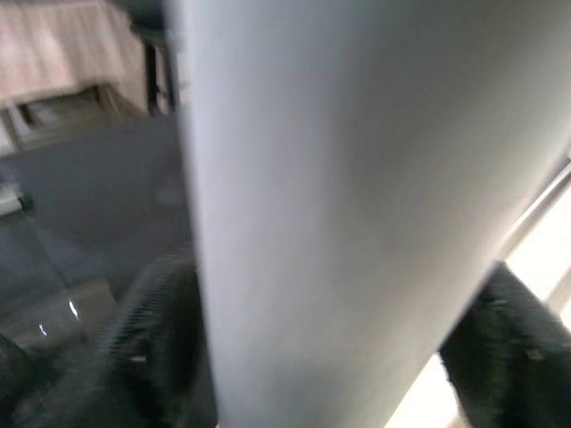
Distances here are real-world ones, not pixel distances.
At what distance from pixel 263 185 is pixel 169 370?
39 mm

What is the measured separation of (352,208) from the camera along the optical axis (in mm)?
47

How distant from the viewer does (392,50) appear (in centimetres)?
3.8

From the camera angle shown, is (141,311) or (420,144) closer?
(420,144)

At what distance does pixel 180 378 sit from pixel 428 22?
0.066m

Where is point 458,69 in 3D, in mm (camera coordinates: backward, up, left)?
(-38, 15, -18)

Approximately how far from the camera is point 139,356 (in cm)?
5.9

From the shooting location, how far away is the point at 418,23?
0.037 m

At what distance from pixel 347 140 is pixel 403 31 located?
0.013 metres

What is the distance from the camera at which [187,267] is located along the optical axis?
7.4cm

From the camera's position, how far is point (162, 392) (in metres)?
0.062

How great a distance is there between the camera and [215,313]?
6.1 centimetres

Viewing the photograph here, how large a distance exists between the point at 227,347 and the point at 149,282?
0.066 feet

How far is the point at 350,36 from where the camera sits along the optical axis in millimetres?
38

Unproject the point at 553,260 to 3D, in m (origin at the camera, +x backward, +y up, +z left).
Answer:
(-0.238, -0.034, -0.177)

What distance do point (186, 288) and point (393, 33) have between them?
0.056m

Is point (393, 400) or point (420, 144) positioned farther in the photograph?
point (393, 400)

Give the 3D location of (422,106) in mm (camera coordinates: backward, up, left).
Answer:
(-40, 12, -15)

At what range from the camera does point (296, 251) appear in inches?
2.03
